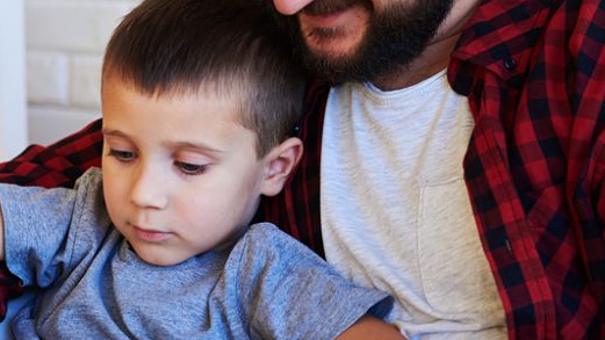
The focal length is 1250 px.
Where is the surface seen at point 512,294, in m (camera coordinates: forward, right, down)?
(1.17, 0.19, 0.12)

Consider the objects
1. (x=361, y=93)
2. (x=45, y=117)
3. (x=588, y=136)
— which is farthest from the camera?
(x=45, y=117)

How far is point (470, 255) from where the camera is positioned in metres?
1.25

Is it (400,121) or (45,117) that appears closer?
(400,121)

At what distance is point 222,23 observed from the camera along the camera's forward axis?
131cm

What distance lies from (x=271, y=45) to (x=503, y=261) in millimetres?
347

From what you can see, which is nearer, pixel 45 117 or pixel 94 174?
pixel 94 174

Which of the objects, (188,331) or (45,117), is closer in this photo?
(188,331)

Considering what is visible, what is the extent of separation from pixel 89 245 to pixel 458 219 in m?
0.40

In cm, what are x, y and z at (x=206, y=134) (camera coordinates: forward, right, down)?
(125, -10, -4)

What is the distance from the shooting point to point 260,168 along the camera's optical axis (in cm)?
133

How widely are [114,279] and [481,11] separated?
470mm

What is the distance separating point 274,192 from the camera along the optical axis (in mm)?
1358

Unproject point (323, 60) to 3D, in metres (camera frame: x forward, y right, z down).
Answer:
(1.30, 0.02, -0.11)

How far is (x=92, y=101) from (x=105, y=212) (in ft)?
3.14

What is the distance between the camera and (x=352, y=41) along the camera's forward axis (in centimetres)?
131

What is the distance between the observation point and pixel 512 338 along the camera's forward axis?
46.1 inches

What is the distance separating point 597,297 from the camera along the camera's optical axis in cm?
117

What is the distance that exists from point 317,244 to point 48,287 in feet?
1.02

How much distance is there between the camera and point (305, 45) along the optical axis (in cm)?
131

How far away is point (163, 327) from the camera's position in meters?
1.25

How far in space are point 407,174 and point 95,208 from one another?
344 mm

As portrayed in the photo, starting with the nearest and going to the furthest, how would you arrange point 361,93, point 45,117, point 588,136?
point 588,136
point 361,93
point 45,117
